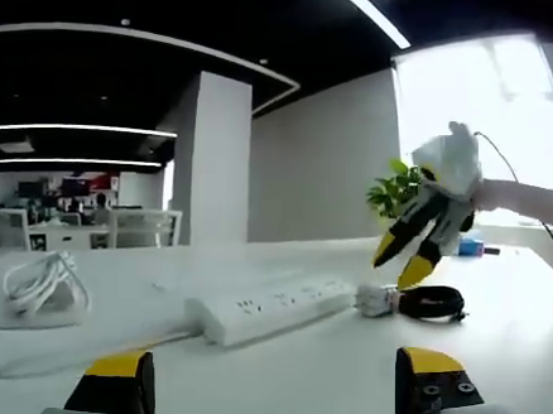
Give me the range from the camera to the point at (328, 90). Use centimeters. 291.6 centimeters or so.
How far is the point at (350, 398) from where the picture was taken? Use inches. I'd say 5.5 inches.
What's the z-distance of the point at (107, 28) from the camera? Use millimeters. Somewhere near 1725 millimeters.
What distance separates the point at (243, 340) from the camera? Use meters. 0.219 meters from the camera.
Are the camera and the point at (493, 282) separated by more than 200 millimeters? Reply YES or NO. YES.
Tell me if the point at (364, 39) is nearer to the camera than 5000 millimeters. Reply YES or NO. YES.
